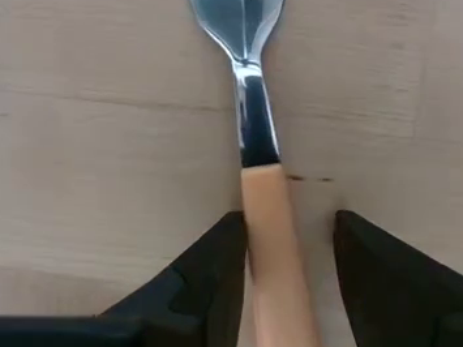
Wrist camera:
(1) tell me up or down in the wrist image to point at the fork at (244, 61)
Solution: up
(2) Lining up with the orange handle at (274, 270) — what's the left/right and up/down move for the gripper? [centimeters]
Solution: left by 0.3, down by 0.1
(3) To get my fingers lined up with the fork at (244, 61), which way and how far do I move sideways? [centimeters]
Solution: left by 1.0
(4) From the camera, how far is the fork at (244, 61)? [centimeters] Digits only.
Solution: 9.2
